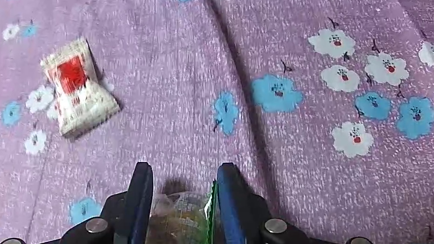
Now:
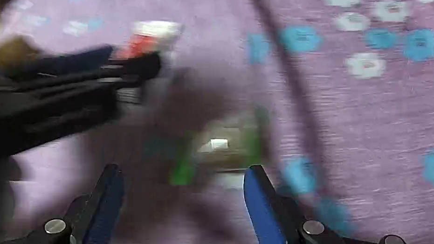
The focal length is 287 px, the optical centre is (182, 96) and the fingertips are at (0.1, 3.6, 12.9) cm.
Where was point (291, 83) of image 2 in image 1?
[259, 153]
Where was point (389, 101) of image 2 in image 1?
[376, 187]
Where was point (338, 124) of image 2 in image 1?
[313, 214]
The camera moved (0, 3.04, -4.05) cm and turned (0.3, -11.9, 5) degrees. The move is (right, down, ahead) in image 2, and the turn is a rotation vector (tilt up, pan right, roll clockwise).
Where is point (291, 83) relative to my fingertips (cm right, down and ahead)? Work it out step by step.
Match in image 1: (259, 153)
Lens distortion: small
Corrected for the turn = (259, 153) rotated by (-0.3, 11.9, -5) degrees = (333, 149)
Parallax in y = 149 - 83 = 66 px
Pixels from centre = 149 - 96 = 53 px
Depth = (focal length * move down - pixels from centre * move ahead) / parallax = (287 * 3.04 - 53 * (-4.05)) / 66 = (872.48 - (-214.65)) / 66 = 1087.13 / 66 = 16.5 cm
Right of the camera ≈ 6.6 cm
Down from the camera ≈ -0.8 cm
From the fingertips = (right, down, depth) - fingertips = (6.6, -0.8, 16.5) - (0.1, 3.6, 12.9) = (6.5, -4.4, 3.6) cm
Would closing now pinch that exact spot? no
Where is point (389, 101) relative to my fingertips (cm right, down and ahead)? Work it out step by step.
Match in image 1: (376, 187)
Lens distortion: significant, but it mostly cancels in the depth
Corrected for the turn = (376, 187) rotated by (-0.3, 11.9, -5) degrees = (489, 183)
Parallax in x = 489 - 389 = 100 px
Pixels from centre = 489 - 182 = 307 px
Depth = (focal length * move right - pixels from centre * move ahead) / parallax = (287 * 0 - 307 * (-4.05)) / 100 = (0 - (-1243.35)) / 100 = 1243.35 / 100 = 12.4 cm
Right of the camera ≈ 11.1 cm
Down from the camera ≈ 0.2 cm
From the fingertips = (right, down, depth) - fingertips = (11.1, 0.2, 12.4) - (0.1, 3.6, 12.9) = (11.0, -3.4, -0.5) cm
Would closing now pinch that exact spot? no
